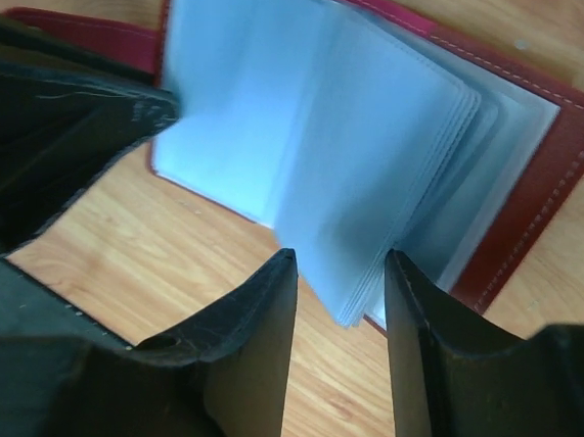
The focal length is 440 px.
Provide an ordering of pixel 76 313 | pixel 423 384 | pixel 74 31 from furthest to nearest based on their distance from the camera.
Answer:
pixel 76 313, pixel 74 31, pixel 423 384

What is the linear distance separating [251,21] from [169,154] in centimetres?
6.9

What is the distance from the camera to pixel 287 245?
0.181 meters

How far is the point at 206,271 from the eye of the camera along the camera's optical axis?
228mm

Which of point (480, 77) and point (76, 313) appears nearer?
point (480, 77)

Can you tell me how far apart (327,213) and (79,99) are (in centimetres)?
8.8

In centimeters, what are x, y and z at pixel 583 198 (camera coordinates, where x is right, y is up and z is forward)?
(10.0, 0.7, 14.0)

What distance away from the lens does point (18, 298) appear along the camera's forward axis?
302 mm

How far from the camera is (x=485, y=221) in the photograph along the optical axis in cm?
14.1

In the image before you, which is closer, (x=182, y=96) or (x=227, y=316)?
(x=227, y=316)

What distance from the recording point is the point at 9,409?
33 mm

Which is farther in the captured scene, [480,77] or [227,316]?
[480,77]

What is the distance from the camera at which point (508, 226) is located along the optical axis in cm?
14.6

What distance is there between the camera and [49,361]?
0.115ft

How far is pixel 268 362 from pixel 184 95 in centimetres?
11.6

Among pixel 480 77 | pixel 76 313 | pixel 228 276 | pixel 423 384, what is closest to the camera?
pixel 423 384

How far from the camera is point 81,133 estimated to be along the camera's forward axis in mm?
151

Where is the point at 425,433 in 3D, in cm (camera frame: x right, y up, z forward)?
(2.2, -3.5, 7.0)

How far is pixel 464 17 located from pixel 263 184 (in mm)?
96

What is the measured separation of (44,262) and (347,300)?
0.207m

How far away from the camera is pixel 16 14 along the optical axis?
165mm

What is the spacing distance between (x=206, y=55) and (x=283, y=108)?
34 millimetres

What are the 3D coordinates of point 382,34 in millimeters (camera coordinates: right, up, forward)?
(28, 57, 132)
